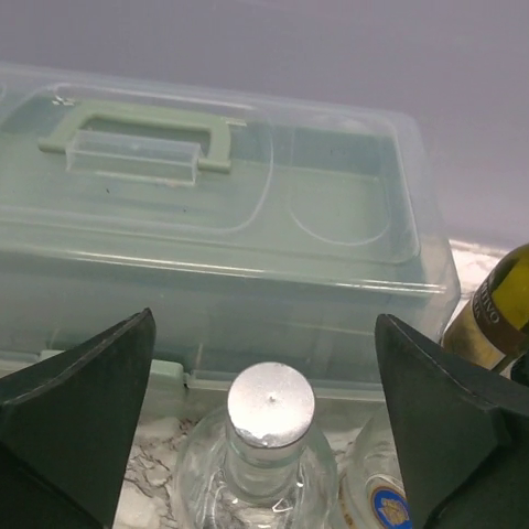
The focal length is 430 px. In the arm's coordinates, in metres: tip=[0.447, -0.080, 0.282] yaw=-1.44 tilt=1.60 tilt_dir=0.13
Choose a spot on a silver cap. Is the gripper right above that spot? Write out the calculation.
Silver cap: pixel (271, 407)
Where the gripper would land: (258, 357)
Gap right in the picture ~ 0.005 m
Gap up in the picture ~ -0.020 m
Picture right, in the arm's axes = (cos(yaw), sin(yaw)) = (cos(-1.44), sin(-1.44)) = (0.130, -0.991)
Picture up, in the arm's axes = (-sin(yaw), cos(yaw)) = (0.991, 0.130)
Move = gap right * picture right + gap up * picture up = 0.005 * (0.130, -0.991) + (-0.020) * (0.991, 0.130) = (-0.019, -0.008) m
Goal = tip + move = (0.447, -0.080) + (-0.019, -0.008) = (0.428, -0.088) m
Length of the move = sqrt((-0.019)**2 + (-0.008)**2) = 0.021 m
Lined up (within 0.02 m)? 0.021 >= 0.02, so no
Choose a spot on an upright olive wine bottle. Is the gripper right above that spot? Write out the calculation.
Upright olive wine bottle: pixel (528, 299)
Where the gripper would land: (258, 357)
Gap right in the picture ~ 0.172 m
Gap up in the picture ~ 0.079 m
Picture right, in the arm's axes = (cos(yaw), sin(yaw)) = (cos(-1.44), sin(-1.44)) = (0.130, -0.991)
Picture up, in the arm's axes = (-sin(yaw), cos(yaw)) = (0.991, 0.130)
Move = gap right * picture right + gap up * picture up = 0.172 * (0.130, -0.991) + 0.079 * (0.991, 0.130) = (0.101, -0.160) m
Goal = tip + move = (0.447, -0.080) + (0.101, -0.160) = (0.548, -0.240) m
Length of the move = sqrt(0.101**2 + (-0.160)**2) = 0.189 m
Lined up (within 0.02 m)? 0.189 >= 0.02, so no
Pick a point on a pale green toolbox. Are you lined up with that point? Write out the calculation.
Pale green toolbox: pixel (182, 220)
Where the gripper would land: (258, 357)
Gap right in the picture ~ -0.044 m
Gap up in the picture ~ 0.100 m
Picture right, in the arm's axes = (cos(yaw), sin(yaw)) = (cos(-1.44), sin(-1.44)) = (0.130, -0.991)
Picture up, in the arm's axes = (-sin(yaw), cos(yaw)) = (0.991, 0.130)
Move = gap right * picture right + gap up * picture up = -0.044 * (0.130, -0.991) + 0.100 * (0.991, 0.130) = (0.093, 0.057) m
Goal = tip + move = (0.447, -0.080) + (0.093, 0.057) = (0.540, -0.023) m
Length of the move = sqrt(0.093**2 + 0.057**2) = 0.109 m
Lined up (within 0.02 m)? 0.109 >= 0.02, so no
